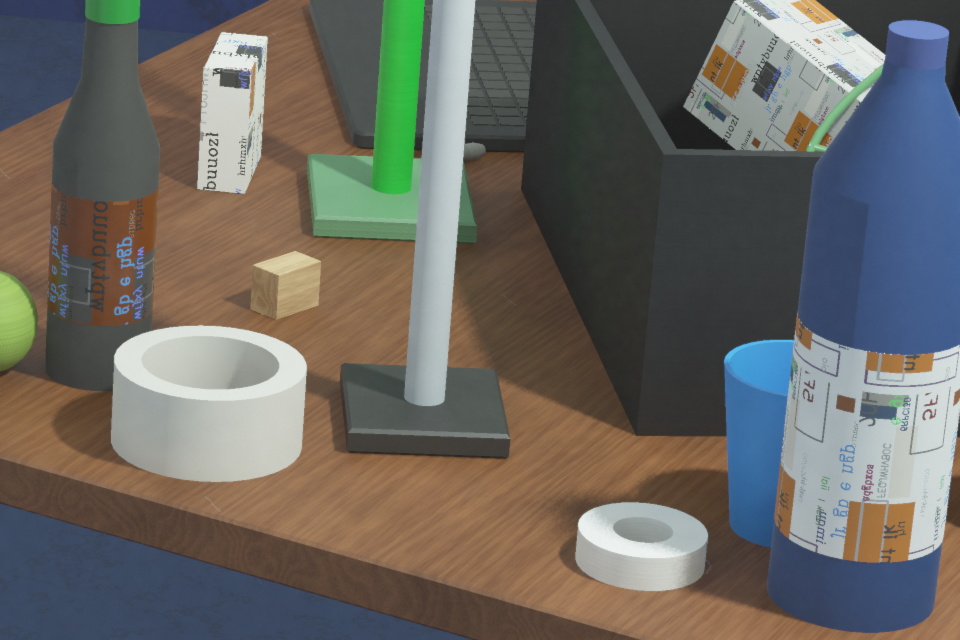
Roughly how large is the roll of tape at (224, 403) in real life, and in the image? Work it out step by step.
Real span ≈ 10.4 cm
Endpoints: (113, 399), (303, 407)
Span in the image = √((303 − 113)² + (407 − 399)²) = 190 px
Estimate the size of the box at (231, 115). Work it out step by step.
Real span ≈ 10.7 cm
Endpoints: (227, 192), (236, 34)
Span in the image = √((236 − 227)² + (192 − 34)²) = 158 px
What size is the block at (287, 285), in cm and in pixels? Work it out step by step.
Real span ≈ 4.2 cm
Endpoints: (252, 283), (319, 287)
Span in the image = √((319 − 252)² + (287 − 283)²) = 67 px
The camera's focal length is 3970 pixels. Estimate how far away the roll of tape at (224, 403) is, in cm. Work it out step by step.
Distance from the camera = focal length × real span ÷ span in the image = 3970 × 10.4 ÷ 190 = 217.3 cm
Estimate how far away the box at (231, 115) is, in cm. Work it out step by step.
Distance from the camera = focal length × real span ÷ span in the image = 3970 × 10.7 ÷ 158 = 268.9 cm
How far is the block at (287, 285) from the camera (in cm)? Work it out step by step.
Distance from the camera = focal length × real span ÷ span in the image = 3970 × 4.2 ÷ 67 = 248.9 cm
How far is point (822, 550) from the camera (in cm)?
203.0
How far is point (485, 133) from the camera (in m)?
2.682
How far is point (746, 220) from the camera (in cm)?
221.4
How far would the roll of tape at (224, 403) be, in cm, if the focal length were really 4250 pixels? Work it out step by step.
Distance from the camera = focal length × real span ÷ span in the image = 4250 × 10.4 ÷ 190 = 232.6 cm
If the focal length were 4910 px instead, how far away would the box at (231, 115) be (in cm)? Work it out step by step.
Distance from the camera = focal length × real span ÷ span in the image = 4910 × 10.7 ÷ 158 = 332.5 cm
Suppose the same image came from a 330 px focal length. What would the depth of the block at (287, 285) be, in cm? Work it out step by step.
Distance from the camera = focal length × real span ÷ span in the image = 330 × 4.2 ÷ 67 = 20.7 cm
